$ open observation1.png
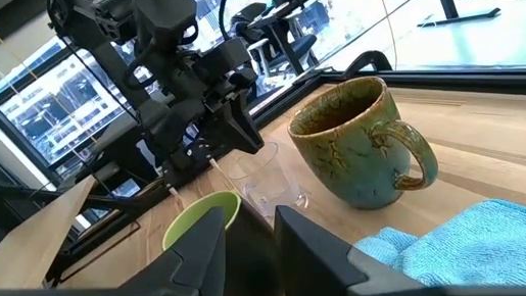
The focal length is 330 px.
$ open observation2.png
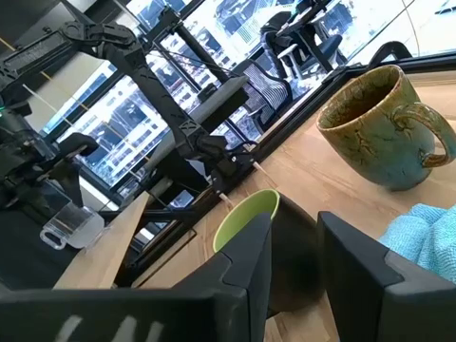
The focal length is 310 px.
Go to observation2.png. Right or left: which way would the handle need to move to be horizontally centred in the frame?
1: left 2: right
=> 1: left
